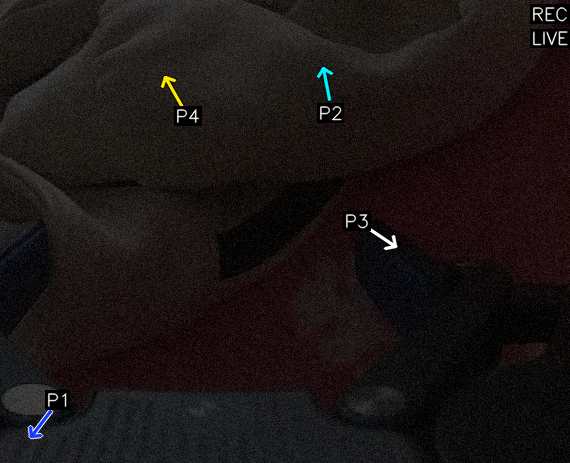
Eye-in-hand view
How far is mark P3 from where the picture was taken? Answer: 4.8 inches
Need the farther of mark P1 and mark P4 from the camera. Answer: mark P4
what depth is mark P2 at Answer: 5.8 inches
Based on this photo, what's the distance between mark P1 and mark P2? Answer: 4.6 inches
